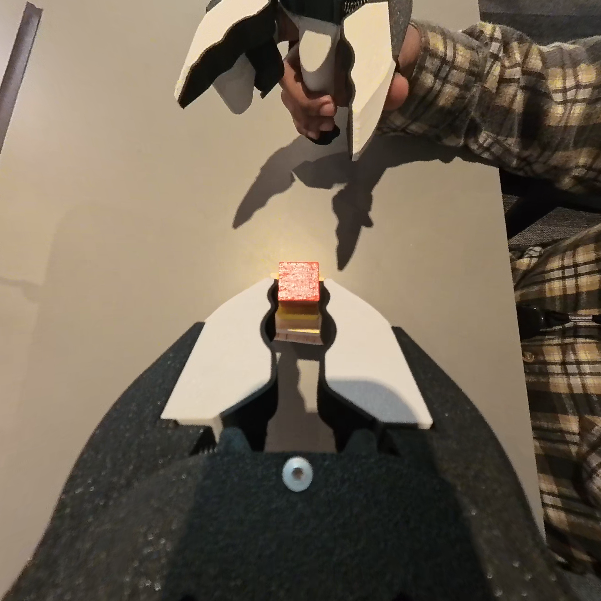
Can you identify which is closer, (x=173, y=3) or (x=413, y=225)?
(x=413, y=225)

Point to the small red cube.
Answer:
(298, 285)

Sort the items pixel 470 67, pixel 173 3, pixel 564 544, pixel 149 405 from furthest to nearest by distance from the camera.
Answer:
pixel 173 3, pixel 564 544, pixel 470 67, pixel 149 405

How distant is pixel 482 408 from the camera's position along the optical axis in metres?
0.24

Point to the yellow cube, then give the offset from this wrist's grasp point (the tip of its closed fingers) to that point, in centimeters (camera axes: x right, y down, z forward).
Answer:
(296, 319), offset (-0.1, 2.1, 0.6)

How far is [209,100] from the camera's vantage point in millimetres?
307

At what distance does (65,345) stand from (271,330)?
0.886 ft

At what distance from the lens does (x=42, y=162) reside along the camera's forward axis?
291mm

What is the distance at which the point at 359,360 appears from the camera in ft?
0.26

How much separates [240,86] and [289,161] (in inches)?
4.08

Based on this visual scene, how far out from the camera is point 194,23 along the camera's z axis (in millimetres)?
329

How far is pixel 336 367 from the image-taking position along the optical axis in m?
0.08

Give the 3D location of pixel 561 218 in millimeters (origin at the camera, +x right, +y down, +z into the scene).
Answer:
(1115, -351, 1076)

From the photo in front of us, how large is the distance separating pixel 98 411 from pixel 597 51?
575 mm

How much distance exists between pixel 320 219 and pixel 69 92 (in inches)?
13.79

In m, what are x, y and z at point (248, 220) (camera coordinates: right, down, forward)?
(-0.057, -0.088, 0.277)

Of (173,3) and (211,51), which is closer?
(211,51)

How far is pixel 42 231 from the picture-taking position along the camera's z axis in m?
0.28

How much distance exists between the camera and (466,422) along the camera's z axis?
63 millimetres
